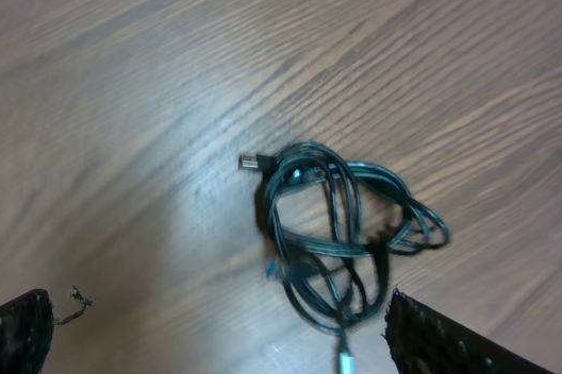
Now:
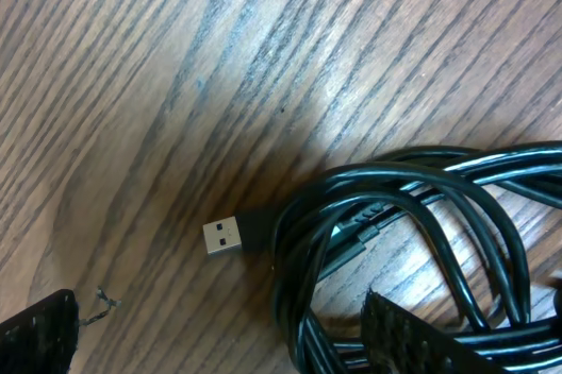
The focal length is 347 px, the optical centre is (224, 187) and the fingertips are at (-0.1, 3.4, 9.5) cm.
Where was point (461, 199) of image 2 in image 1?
[346, 180]
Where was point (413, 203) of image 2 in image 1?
[330, 173]
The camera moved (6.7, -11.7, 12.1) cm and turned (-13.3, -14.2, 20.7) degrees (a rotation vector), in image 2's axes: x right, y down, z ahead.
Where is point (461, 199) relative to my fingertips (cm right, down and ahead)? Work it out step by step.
Match in image 1: (346, 180)
Lens distortion: small
Without the rotation = (346, 180) rotated by (13.3, 14.2, -20.7) degrees = (433, 23)
Disparity in y = 23 - 199 = -176 px
Pixels from centre = 23 - 187 = -164 px
Depth = (focal length * move down - pixels from centre * move ahead) / disparity = (347 * (-11.7) - (-164) * 12.1) / (-176) = (-4059.9 - (-1984.4)) / (-176) = -2075.5 / (-176) = 11.8 cm
Right of the camera = (x - centre x) * depth / focal length = (461 - 224) * 11.8 / 347 = 8.1 cm
Down from the camera = (y - centre y) * depth / focal length = (199 - 187) * 11.8 / 347 = 0.4 cm
Offset = (right, down, depth) - fingertips = (8.1, 0.4, 11.8) - (-0.1, 3.4, 9.5) = (8.2, -3.0, 2.3) cm
Is that point where the fingertips would close? no
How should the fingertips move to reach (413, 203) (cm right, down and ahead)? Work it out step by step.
Match in image 1: (330, 173)
Lens distortion: small
Without the rotation = (330, 173) rotated by (13.3, 14.2, -20.7) degrees = (411, 24)
Disparity in y = 24 - 203 = -179 px
Pixels from centre = 24 - 187 = -163 px
Depth = (focal length * move down - pixels from centre * move ahead) / disparity = (347 * (-11.7) - (-163) * 12.1) / (-179) = (-4059.9 - (-1972.3)) / (-179) = -2087.6 / (-179) = 11.7 cm
Right of the camera = (x - centre x) * depth / focal length = (413 - 224) * 11.7 / 347 = 6.4 cm
Down from the camera = (y - centre y) * depth / focal length = (203 - 187) * 11.7 / 347 = 0.5 cm
Offset = (right, down, depth) - fingertips = (6.4, 0.5, 11.7) - (-0.1, 3.4, 9.5) = (6.5, -2.9, 2.2) cm
Is that point where the fingertips would close? no
